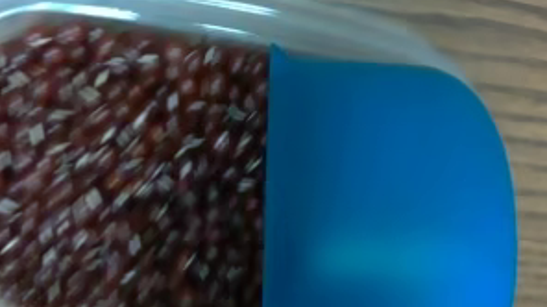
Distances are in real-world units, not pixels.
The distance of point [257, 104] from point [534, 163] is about thirteen centimetres.
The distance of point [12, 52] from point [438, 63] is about fifteen centimetres.
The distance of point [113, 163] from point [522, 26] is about sixteen centimetres.
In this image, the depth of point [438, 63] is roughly twenty-four centimetres.
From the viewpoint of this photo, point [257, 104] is eighteen centimetres away.
